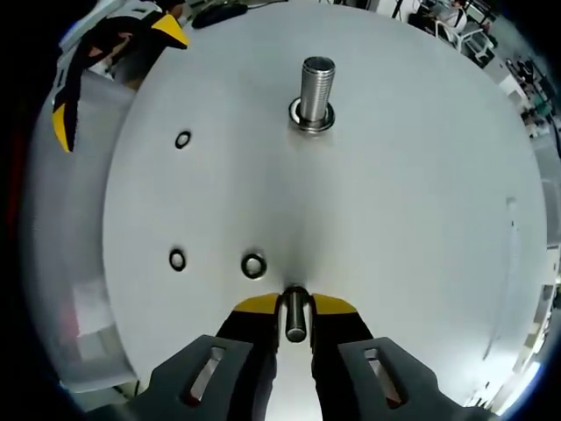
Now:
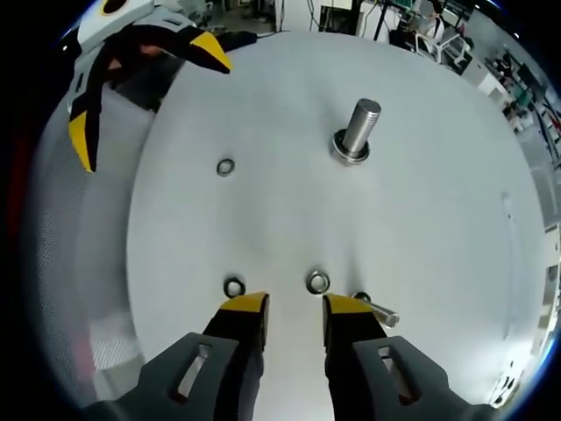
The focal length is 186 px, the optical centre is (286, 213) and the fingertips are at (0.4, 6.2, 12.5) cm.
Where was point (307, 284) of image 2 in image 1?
[242, 266]
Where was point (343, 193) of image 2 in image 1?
[295, 168]
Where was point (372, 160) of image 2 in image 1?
[336, 133]
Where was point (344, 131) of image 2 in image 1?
[300, 98]
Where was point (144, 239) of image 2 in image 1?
[116, 211]
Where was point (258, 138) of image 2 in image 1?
[217, 110]
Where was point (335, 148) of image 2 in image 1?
[293, 119]
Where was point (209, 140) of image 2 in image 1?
[175, 115]
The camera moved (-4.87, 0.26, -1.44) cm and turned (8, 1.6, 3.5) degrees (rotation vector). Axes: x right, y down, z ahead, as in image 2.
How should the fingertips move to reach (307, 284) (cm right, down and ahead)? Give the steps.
Match in image 1: (242, 266)
Lens distortion: small
Without the rotation = (242, 266) rotated by (-8, -1.6, -3.5) degrees = (238, 299)
Parallax in x = 238 - 307 = -69 px
Pixels from centre = 238 - 286 = -48 px
Depth = (focal length * move right - pixels from centre * move ahead) / parallax = (186 * (-4.87) - (-48) * (-1.44)) / (-69) = (-905.82 - 69.12) / (-69) = -974.94 / (-69) = 14.1 cm
Right of the camera: about 1.6 cm
Down from the camera: about 5.7 cm
Offset = (right, down, depth) - fingertips = (1.6, 5.7, 14.1) - (0.4, 6.2, 12.5) = (1.2, -0.5, 1.6) cm
Between the fingers? no
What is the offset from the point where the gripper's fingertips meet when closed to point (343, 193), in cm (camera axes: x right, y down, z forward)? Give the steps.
Match in image 1: (295, 168)
Lens distortion: small
Without the rotation = (295, 168) rotated by (-8, -1.6, -3.5) degrees = (288, 194)
Parallax in x = 288 - 343 = -55 px
Pixels from centre = 288 - 286 = 2 px
Depth = (focal length * move right - pixels from centre * move ahead) / parallax = (186 * (-4.87) - 2 * (-1.44)) / (-55) = (-905.82 - (-2.88)) / (-55) = -902.94 / (-55) = 16.4 cm
Right of the camera: about 5.1 cm
Down from the camera: about -1.9 cm
Offset = (right, down, depth) - fingertips = (5.1, -1.9, 16.4) - (0.4, 6.2, 12.5) = (4.7, -8.1, 3.9) cm
Between the fingers? no
